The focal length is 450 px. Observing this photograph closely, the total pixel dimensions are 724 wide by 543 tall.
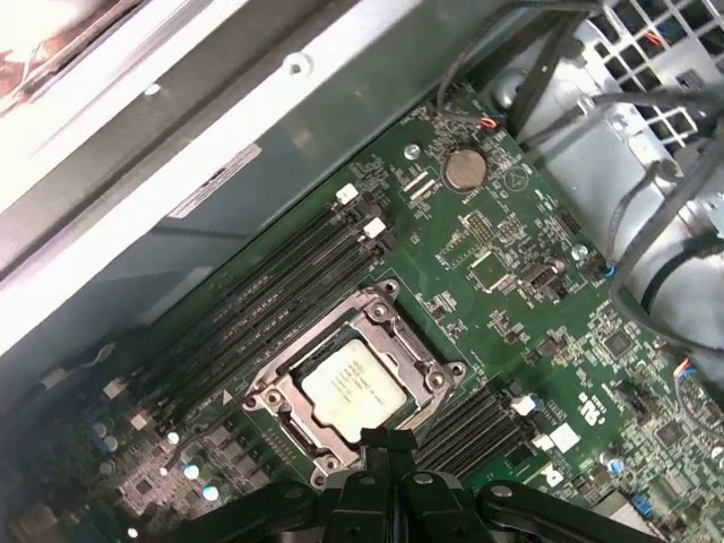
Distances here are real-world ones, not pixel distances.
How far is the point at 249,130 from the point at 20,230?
45 mm

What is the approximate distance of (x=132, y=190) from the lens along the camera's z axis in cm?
8.1

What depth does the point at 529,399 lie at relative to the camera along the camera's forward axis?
22.3 centimetres

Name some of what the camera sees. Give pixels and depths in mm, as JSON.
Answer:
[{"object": "cpu", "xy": [354, 388], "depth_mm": 232}]

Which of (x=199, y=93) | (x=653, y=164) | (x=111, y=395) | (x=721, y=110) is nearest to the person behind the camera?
(x=199, y=93)

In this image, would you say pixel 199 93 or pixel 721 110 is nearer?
pixel 199 93

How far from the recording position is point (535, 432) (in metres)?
0.232

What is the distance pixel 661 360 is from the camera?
0.242 metres

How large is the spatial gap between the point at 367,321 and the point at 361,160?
8.4cm

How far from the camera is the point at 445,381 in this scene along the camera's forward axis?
0.768ft

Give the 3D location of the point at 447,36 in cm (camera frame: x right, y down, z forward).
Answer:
(3.2, -9.0, 16.6)

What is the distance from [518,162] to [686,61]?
8.0 cm

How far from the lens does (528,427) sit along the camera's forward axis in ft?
0.746

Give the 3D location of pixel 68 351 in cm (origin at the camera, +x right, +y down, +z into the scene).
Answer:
(-12.1, 3.1, 18.3)

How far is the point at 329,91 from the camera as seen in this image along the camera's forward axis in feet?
0.411

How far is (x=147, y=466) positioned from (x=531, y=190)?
25.4 centimetres

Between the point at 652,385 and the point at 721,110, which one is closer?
the point at 721,110

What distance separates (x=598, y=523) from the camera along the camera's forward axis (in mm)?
96
